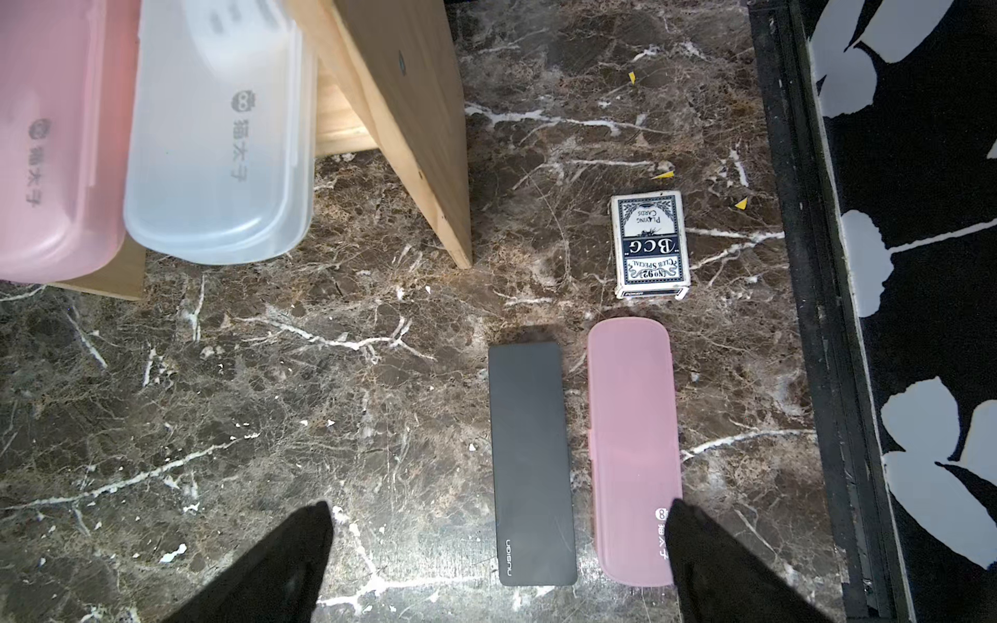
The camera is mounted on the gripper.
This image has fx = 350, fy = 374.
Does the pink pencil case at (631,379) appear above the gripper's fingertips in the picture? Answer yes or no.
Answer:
yes
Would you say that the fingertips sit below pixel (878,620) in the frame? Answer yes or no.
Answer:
no
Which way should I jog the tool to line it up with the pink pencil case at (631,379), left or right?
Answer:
right
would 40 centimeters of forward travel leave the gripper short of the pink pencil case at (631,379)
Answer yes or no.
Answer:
no
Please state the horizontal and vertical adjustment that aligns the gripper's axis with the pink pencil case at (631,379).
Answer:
12.7 centimeters to the right, 10.4 centimeters down
